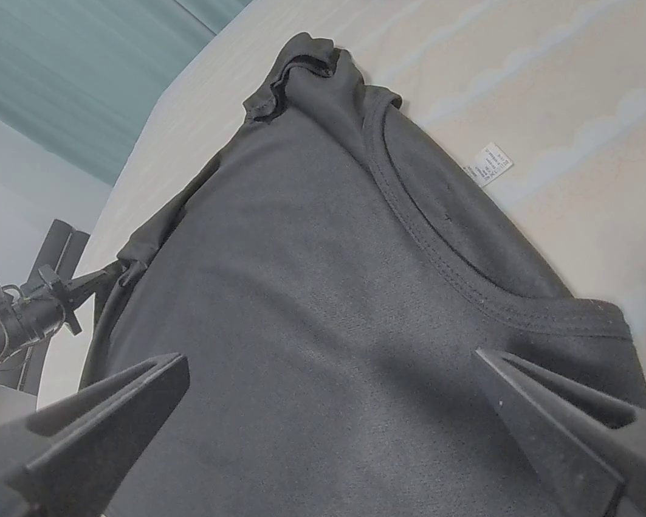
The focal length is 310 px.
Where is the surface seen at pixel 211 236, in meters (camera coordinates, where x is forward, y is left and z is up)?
(0.299, 0.109, 0.020)

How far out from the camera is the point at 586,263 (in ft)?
0.343

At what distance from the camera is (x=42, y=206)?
1783 millimetres

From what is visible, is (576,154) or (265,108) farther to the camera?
(265,108)

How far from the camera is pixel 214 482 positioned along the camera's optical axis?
0.601 feet

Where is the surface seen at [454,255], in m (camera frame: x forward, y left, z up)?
(0.138, -0.060, 0.000)

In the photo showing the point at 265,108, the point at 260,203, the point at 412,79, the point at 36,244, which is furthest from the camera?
the point at 36,244

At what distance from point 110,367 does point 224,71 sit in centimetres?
59.5

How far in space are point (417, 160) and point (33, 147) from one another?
9.293 feet

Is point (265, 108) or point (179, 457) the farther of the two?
point (265, 108)

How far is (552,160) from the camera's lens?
0.125m

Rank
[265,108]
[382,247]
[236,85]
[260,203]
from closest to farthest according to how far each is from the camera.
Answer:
[382,247]
[260,203]
[265,108]
[236,85]

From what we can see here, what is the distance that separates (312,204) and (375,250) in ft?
0.228

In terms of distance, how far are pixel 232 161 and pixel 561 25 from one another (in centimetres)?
33.2

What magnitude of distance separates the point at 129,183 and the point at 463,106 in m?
0.854

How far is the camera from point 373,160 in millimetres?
178

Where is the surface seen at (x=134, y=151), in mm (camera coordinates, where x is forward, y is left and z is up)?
(983, 686, 362)

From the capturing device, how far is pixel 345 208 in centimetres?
20.0

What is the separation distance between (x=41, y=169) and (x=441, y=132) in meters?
2.762

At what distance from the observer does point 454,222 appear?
14.2 cm

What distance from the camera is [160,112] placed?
3.212 feet

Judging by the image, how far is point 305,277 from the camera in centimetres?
20.0

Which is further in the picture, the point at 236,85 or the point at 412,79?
the point at 236,85
